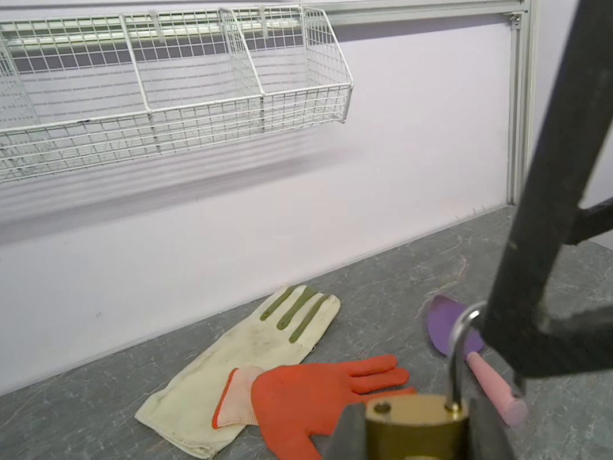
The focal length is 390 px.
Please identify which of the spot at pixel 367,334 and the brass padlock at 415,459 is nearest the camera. Closer: the brass padlock at 415,459
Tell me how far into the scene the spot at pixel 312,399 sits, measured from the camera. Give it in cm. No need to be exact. Approximately 44 centimetres.
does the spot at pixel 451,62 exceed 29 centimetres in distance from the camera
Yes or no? Yes.
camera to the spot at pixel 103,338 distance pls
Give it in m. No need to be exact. Somewhere near 0.65 metres.
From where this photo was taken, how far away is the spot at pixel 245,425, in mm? It's 455 millimetres away.
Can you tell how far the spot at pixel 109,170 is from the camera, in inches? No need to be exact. Its depth is about 24 inches.
